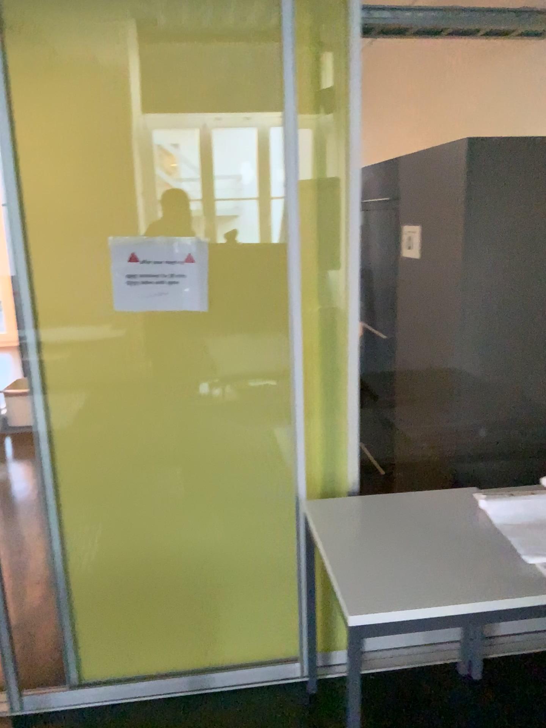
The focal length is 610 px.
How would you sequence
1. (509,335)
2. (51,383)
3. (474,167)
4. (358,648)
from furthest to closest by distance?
(509,335) → (474,167) → (51,383) → (358,648)

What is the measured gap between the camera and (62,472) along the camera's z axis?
199 centimetres

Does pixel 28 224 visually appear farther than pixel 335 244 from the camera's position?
No

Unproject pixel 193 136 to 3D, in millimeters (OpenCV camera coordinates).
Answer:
(-233, -653, 1808)

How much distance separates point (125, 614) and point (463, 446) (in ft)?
4.59

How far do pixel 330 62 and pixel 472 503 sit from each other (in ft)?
4.64

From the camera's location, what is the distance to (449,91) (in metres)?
3.56

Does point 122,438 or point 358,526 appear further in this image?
point 122,438

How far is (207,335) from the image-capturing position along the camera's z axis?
76.8 inches

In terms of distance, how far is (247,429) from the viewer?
2.04 meters

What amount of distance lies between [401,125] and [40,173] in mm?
3156

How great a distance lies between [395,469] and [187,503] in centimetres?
124

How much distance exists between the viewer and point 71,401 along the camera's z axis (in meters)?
1.94

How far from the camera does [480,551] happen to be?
1.66 meters

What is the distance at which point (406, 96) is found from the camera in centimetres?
422

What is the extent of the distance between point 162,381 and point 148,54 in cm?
97

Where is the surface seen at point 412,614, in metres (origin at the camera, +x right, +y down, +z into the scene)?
(0.33, 0.61, 1.44)

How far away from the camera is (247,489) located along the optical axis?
2092 mm

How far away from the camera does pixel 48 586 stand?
8.78ft

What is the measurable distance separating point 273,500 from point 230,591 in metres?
0.38

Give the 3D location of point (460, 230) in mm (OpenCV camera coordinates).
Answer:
(677, -450, 2178)

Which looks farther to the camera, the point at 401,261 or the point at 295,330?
the point at 401,261

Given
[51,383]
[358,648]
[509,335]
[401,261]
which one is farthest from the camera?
[401,261]
